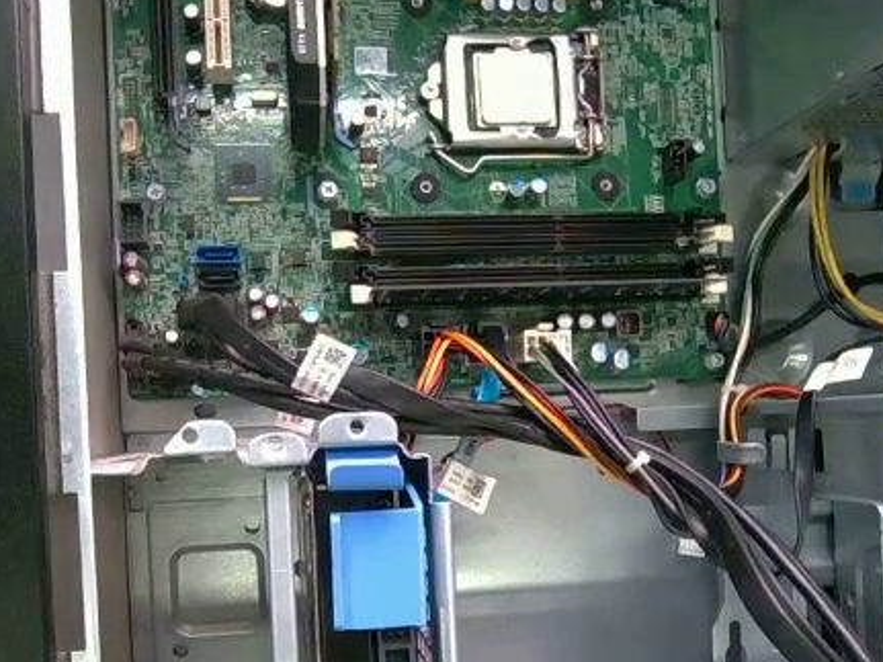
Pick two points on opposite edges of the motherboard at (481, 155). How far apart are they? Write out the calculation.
True size ≈ 24.3 cm
Edge pixels: (117, 155), (718, 155)
Size in the image = 718 - 117 = 601 px
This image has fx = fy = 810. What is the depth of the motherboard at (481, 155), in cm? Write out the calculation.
Depth = focal length · true size / size in the image = 810 · 24.3 / 601 = 32.8 cm
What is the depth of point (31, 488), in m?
0.15
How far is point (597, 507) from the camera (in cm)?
34.8
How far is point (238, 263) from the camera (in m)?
0.31
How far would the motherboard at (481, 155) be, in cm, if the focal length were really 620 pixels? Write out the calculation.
Depth = focal length · true size / size in the image = 620 · 24.3 / 601 = 25.1 cm
